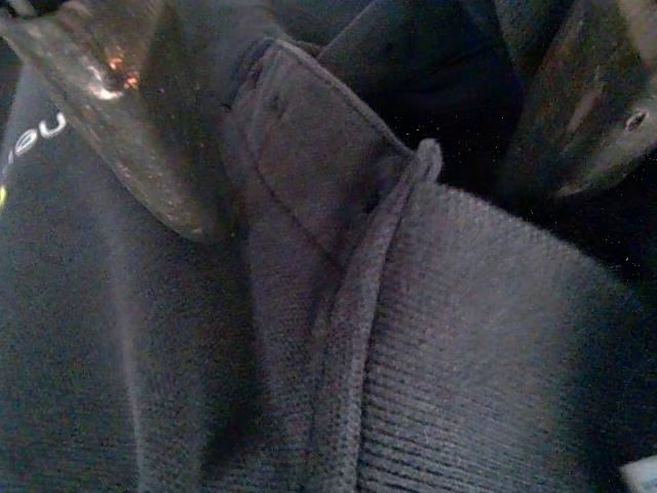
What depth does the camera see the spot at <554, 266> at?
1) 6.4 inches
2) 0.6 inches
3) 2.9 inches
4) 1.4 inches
3)
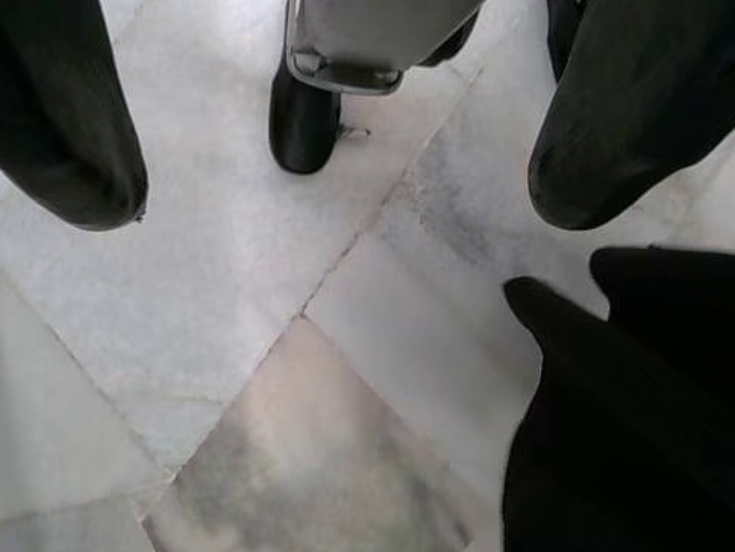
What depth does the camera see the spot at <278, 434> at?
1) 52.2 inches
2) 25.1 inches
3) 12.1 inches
2)
